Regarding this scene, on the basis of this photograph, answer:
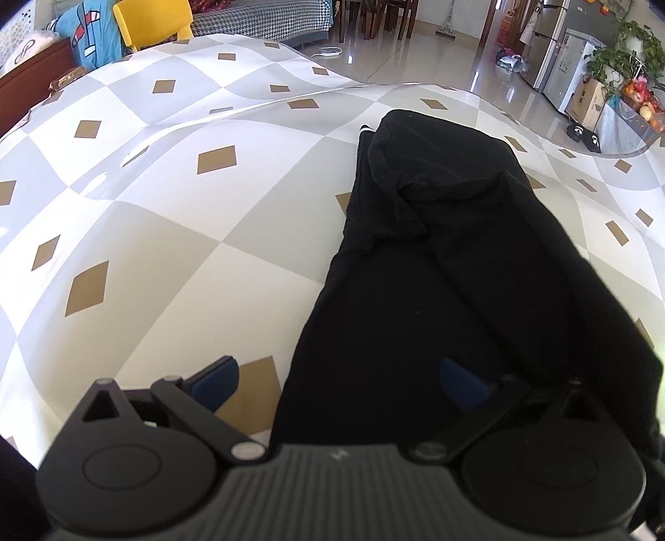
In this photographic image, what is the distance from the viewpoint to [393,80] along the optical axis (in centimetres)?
137.5

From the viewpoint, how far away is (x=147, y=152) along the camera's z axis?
0.332m

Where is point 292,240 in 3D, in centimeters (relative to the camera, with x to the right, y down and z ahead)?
(-3.7, -3.7, 24.4)

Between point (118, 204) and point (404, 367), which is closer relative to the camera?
point (404, 367)

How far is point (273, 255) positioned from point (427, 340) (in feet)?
0.423

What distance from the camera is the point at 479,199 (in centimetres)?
20.3

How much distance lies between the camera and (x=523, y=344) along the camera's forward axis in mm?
172

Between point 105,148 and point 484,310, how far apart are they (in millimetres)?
570

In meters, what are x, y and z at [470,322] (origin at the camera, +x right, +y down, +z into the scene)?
(0.089, 0.025, 0.197)

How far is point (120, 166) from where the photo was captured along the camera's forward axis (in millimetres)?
337

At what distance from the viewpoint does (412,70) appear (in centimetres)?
157.1

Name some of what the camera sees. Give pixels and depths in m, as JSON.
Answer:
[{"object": "checkered tablecloth", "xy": [166, 216], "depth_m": 0.248}, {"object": "black garment", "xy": [449, 257], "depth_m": 0.219}]

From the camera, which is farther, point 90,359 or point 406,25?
point 406,25

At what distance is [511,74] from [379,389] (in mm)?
3537

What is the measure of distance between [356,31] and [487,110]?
2321 mm

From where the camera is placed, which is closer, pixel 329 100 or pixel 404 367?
pixel 404 367

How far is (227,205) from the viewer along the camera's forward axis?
10.27 inches

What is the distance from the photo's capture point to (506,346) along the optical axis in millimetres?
181
